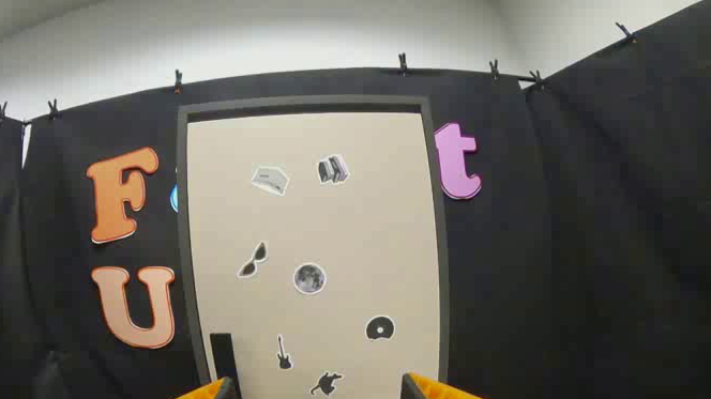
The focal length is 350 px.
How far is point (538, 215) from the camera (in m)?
1.034
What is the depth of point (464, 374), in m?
1.094
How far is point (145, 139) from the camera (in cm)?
101.6
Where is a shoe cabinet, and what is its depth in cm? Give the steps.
Location: (315, 296)
Endpoints: (197, 308), (442, 287)
Span in the image = √((442 − 197)² + (308 − 287)²) = 246 px
Physical span ≈ 34.5 cm
Distance = focal length × physical span ÷ span in the image = 350 × 34.5 ÷ 246 = 49.1 cm
